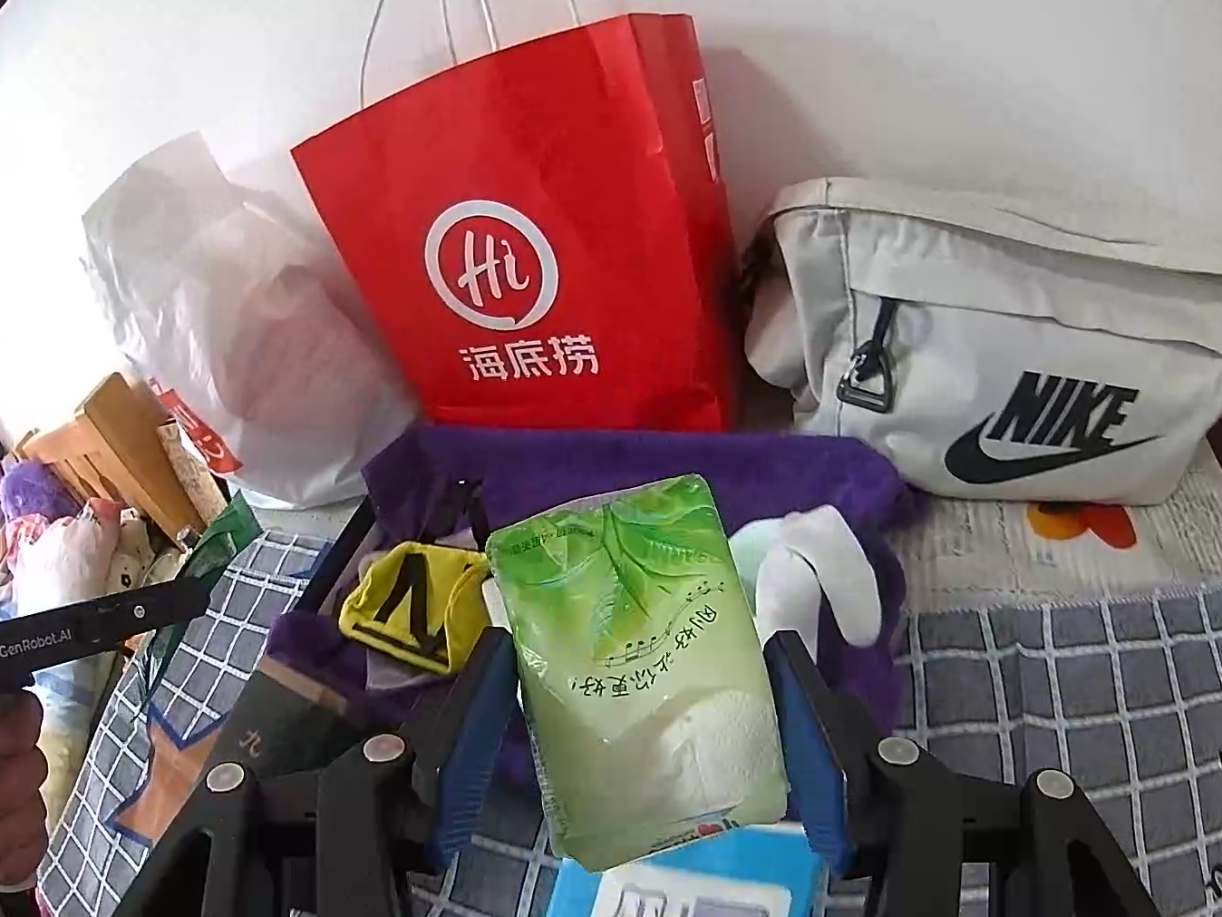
Which side of the pale green tissue pack, left or right from the camera's view, can a gripper come in from sideways with no risk of bumping the yellow pouch?
Answer:
right
Someone sees this photo reflected in a mirror. Which half, right or left, should they look at to find the yellow pouch?
Answer:
right
Suppose the grey Nike bag located at (1013,354) and a cup placed at the exact middle of the image trade positions. Which way does the grey Nike bag located at (1013,354) travel, right or left?
Answer:
left
If the camera fired its flash, would the yellow pouch catch less of that light than the pale green tissue pack?
Answer:
yes
